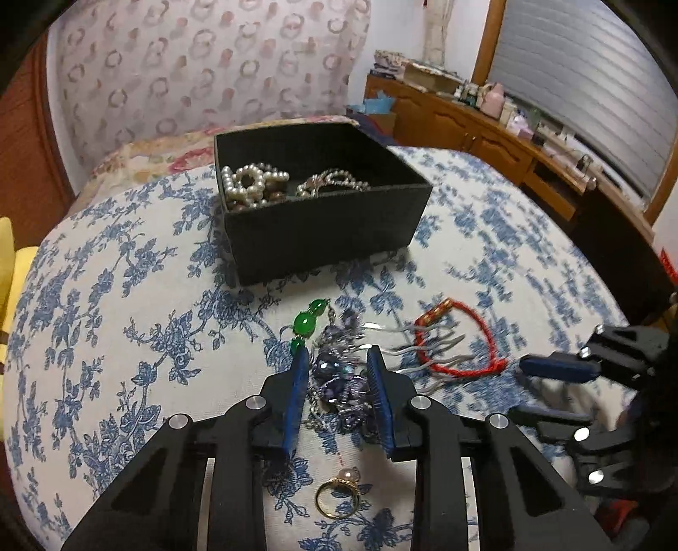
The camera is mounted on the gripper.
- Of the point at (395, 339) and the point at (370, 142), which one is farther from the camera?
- The point at (370, 142).
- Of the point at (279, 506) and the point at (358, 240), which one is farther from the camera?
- The point at (358, 240).
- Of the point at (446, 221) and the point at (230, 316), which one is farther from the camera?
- The point at (446, 221).
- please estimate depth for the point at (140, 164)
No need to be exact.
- 30 inches.
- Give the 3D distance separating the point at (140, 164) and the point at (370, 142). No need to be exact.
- 42 inches.
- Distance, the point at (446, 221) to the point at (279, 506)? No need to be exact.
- 10 inches.
